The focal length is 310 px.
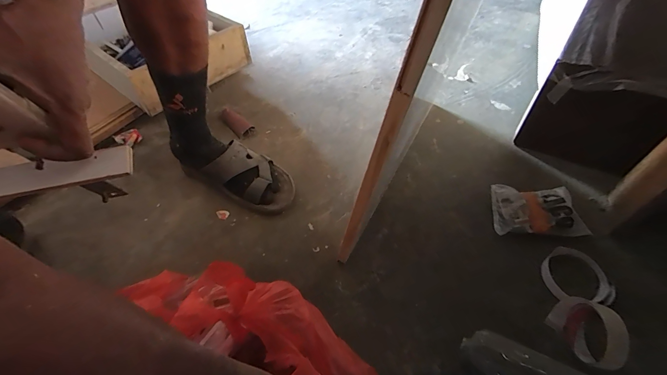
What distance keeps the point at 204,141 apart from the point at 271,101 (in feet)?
1.067

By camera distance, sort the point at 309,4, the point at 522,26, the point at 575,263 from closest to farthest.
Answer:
the point at 575,263 < the point at 522,26 < the point at 309,4

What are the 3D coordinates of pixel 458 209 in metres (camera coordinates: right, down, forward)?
(0.252, 0.044, 0.622)

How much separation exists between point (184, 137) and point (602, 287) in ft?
2.541

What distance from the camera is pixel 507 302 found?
49.5 cm

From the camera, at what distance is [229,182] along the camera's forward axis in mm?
610

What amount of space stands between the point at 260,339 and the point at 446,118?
680mm

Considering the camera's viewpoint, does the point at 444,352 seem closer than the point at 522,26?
Yes

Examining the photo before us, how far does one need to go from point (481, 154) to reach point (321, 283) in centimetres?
47.9

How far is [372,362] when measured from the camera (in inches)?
17.45

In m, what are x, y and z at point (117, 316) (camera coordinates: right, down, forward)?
(-0.132, 0.079, 0.189)

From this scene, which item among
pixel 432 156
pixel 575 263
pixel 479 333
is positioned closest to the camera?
pixel 479 333

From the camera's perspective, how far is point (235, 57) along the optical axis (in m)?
0.828

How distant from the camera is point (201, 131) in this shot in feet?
1.888

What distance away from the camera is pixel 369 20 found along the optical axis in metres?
1.235

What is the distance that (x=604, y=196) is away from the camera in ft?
2.099

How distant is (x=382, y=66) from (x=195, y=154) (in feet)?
2.187

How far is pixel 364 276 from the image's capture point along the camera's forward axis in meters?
0.529

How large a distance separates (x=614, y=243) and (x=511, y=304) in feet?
0.870

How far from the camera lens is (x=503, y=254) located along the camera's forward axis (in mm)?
553

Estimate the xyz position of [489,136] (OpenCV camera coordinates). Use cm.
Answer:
(38.3, -12.5, 75.7)

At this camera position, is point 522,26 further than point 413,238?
Yes

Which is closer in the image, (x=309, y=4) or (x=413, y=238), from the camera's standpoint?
(x=413, y=238)
